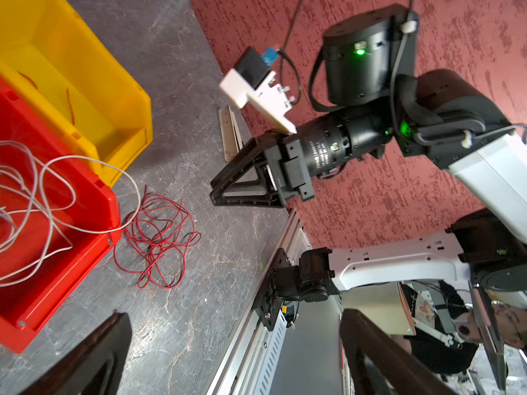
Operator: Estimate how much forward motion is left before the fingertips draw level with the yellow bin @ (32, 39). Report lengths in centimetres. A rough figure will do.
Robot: 26
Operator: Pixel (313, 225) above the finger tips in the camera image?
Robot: yes
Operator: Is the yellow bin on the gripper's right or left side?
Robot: left
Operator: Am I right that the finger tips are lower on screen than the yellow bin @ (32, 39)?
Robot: yes
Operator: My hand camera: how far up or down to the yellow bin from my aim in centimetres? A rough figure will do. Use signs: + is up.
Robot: +13
